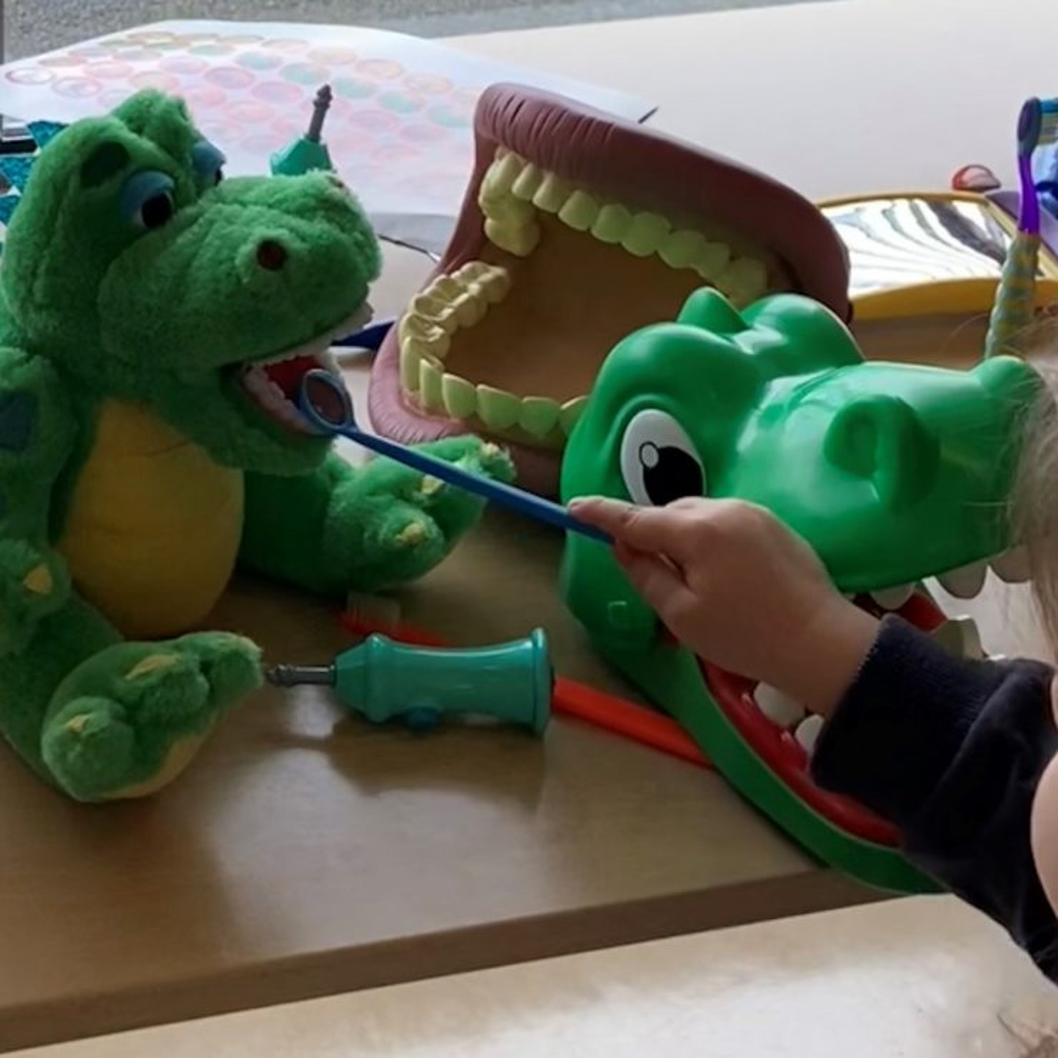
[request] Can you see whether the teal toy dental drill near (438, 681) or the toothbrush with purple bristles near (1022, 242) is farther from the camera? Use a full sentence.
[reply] Of the two, the teal toy dental drill near (438, 681) and the toothbrush with purple bristles near (1022, 242), the farther is the toothbrush with purple bristles.
